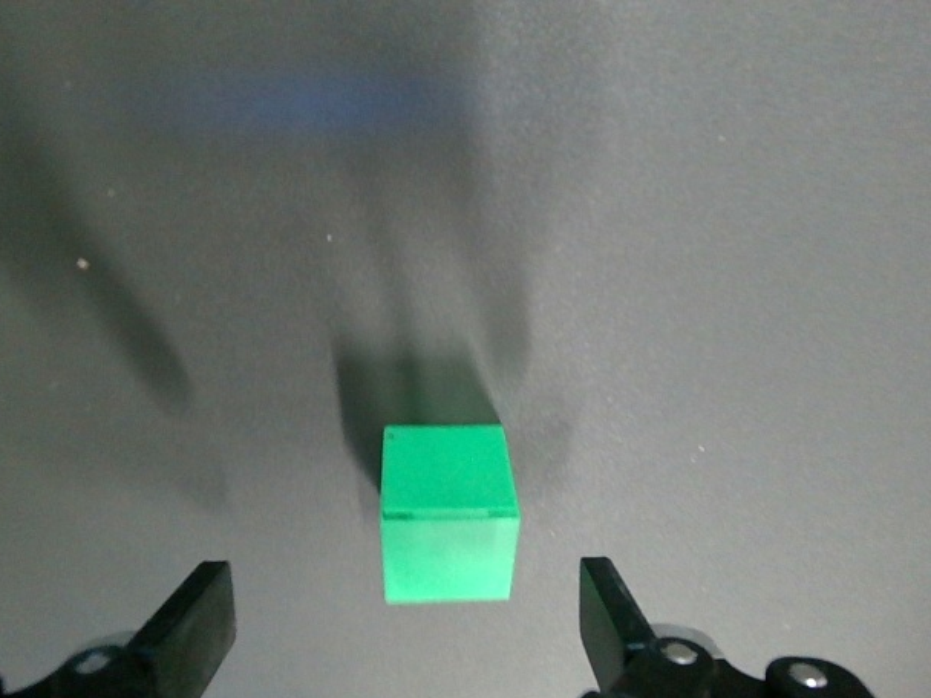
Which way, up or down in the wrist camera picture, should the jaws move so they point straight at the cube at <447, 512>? Up.
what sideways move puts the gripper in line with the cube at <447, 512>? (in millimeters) Right 11mm.
